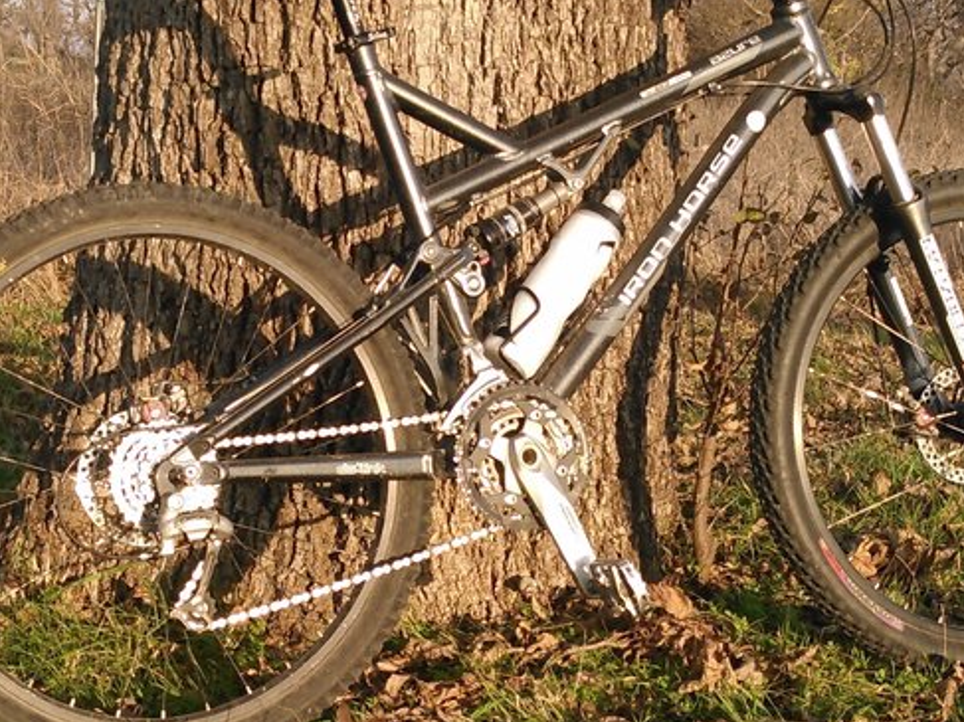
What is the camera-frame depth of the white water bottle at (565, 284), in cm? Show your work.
Opposite edges: (622, 192), (504, 364)
Physical span parallel to the image plane ~ 42.1 cm
Apparent span = sqrt((622 - 504)**2 + (364 - 192)**2) = 209 px
Focal length ~ 1340 px
Distance from the camera = focal length * physical span / apparent span = 1340 * 42.1 / 209 = 269.9 cm
